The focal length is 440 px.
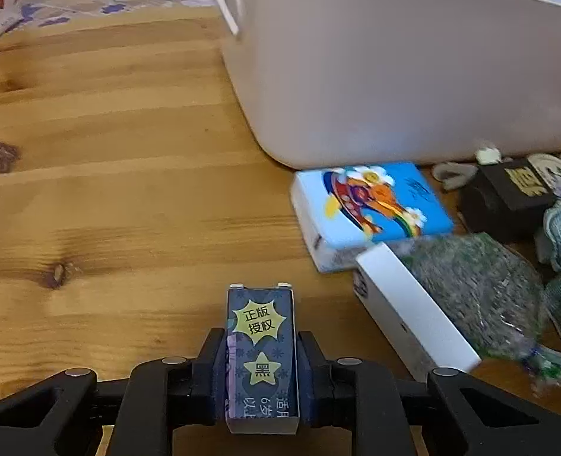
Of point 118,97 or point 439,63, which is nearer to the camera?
point 439,63

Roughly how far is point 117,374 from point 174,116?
16.4cm

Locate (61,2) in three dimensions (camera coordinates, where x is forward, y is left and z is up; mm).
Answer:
(395, 237, 250)

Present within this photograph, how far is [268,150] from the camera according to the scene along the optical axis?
0.751 feet

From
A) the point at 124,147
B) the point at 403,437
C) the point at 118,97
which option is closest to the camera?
the point at 403,437

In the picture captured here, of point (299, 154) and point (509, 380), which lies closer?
point (509, 380)

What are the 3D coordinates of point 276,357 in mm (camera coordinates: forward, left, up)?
(126, 1, -38)

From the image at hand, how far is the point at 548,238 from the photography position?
6.89 inches

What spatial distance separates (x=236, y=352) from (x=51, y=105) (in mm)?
234

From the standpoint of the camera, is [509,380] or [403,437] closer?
[403,437]

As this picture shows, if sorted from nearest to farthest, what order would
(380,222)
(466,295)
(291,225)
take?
(466,295), (380,222), (291,225)

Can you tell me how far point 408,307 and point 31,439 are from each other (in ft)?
0.418

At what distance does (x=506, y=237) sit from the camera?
201 millimetres

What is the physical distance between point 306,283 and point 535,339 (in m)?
0.104

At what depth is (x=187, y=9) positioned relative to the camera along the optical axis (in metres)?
0.376

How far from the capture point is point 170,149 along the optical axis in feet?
0.796

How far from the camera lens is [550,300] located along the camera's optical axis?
172 mm

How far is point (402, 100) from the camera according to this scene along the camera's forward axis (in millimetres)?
196

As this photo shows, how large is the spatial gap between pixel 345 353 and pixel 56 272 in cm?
13.3

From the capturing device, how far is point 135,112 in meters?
0.264

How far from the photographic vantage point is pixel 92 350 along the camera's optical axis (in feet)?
0.533

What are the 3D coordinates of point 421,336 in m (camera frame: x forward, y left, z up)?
(0.145, -0.049, -0.037)
